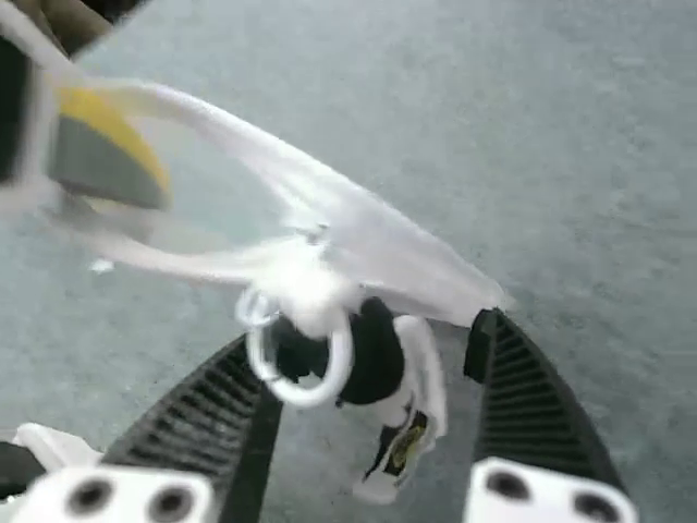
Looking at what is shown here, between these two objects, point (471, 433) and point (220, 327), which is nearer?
point (471, 433)

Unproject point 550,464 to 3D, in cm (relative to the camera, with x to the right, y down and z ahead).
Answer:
(3.3, 3.4, 8.0)

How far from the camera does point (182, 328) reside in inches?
13.26

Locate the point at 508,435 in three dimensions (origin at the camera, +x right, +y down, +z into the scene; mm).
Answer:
(29, 32, 88)

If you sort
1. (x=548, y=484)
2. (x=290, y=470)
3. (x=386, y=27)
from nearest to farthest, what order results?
1. (x=548, y=484)
2. (x=290, y=470)
3. (x=386, y=27)

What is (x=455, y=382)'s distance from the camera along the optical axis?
0.270 meters

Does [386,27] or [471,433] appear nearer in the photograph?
[471,433]

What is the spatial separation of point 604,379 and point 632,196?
0.118 metres

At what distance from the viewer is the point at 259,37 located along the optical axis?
1.658ft

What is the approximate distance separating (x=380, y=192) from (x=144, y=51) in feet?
1.200

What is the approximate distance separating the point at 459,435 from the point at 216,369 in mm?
189

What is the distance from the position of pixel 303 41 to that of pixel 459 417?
0.378 m

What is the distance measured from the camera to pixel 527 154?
33.9 cm

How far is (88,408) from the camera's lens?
0.323 metres

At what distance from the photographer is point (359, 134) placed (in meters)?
0.391

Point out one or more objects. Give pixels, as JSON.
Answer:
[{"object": "white zipper ring", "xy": [296, 361]}, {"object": "black tag", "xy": [370, 353]}]

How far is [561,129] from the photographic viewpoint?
0.343 meters

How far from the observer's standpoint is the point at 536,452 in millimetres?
83
